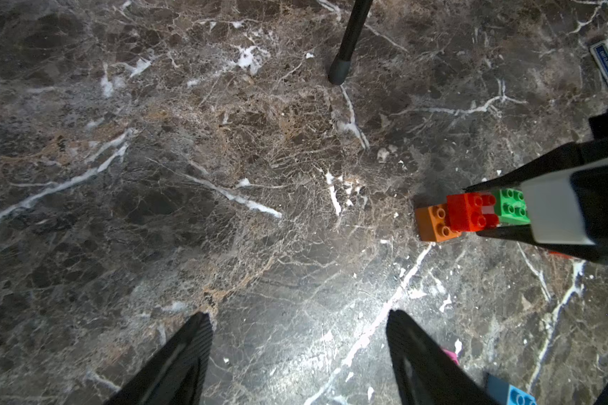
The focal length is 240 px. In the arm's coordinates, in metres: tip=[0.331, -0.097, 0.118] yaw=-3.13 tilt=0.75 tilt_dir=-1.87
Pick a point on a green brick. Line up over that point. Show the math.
Green brick: at (511, 209)
Where the gripper would land: (260, 285)
Error right in the image ≈ 0.264 m
Error up in the image ≈ 0.063 m
Image right, in the arm's axes = (cos(yaw), sin(yaw)) = (cos(-3.13), sin(-3.13)) = (-1.000, -0.012)
Image up, in the arm's axes = (-sin(yaw), cos(yaw)) = (0.012, -1.000)
Move = error right × image right + error up × image up = 0.264 × (-1.000, -0.012) + 0.063 × (0.012, -1.000) = (-0.263, -0.066) m
Target = tip + move = (0.331, -0.097) + (-0.263, -0.066) = (0.068, -0.163) m
Length of the move = √((-0.263)² + (-0.066)²) = 0.271 m
Lined up to begin with (within 0.02 m)? 0.271 ≥ 0.02, so no
